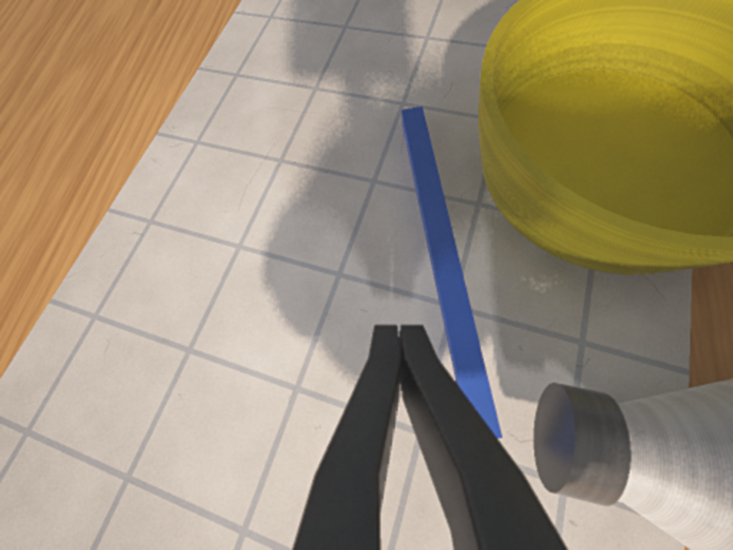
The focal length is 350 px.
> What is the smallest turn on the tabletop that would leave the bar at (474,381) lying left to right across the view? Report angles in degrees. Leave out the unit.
83
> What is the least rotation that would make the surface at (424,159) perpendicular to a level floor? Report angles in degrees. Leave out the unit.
90
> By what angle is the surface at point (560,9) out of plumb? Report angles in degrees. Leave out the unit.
9
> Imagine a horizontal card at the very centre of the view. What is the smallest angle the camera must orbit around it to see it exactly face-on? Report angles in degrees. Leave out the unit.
21
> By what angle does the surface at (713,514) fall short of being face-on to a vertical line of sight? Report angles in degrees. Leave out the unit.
40
